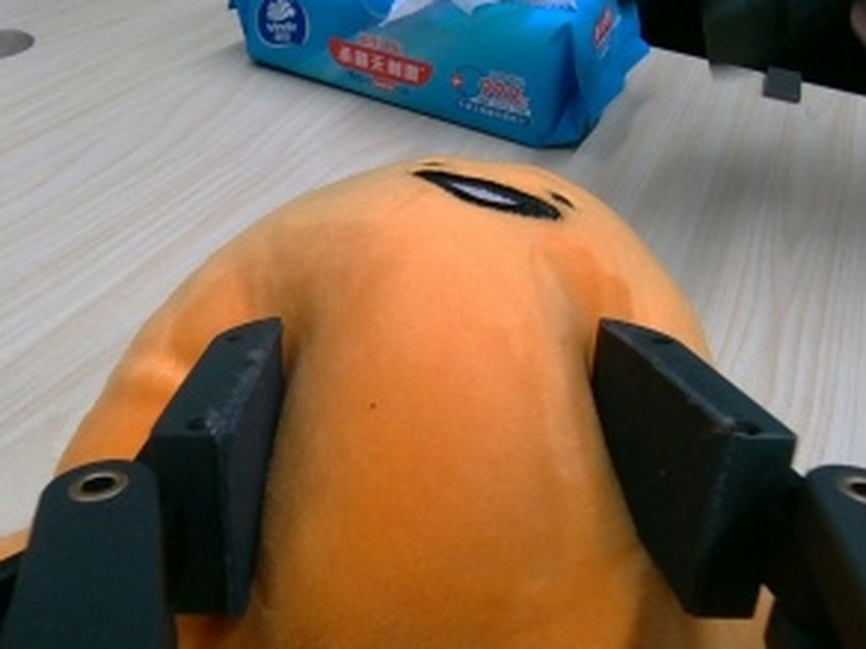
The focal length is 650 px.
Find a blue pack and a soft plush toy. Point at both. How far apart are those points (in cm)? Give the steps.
Blue pack: pixel (511, 66), depth ≈ 30.5 cm
Soft plush toy: pixel (455, 567), depth ≈ 7.9 cm
Gap in the image plane ≈ 16.2 cm
Depth gap = 30.5 − 7.9 = 22.6 cm
Distance = √(gap in the image plane² + depth gap²) = √(16.2² + 22.6²) = 27.8 cm
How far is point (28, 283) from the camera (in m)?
0.237
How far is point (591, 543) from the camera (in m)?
0.083
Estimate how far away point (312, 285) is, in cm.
10.0
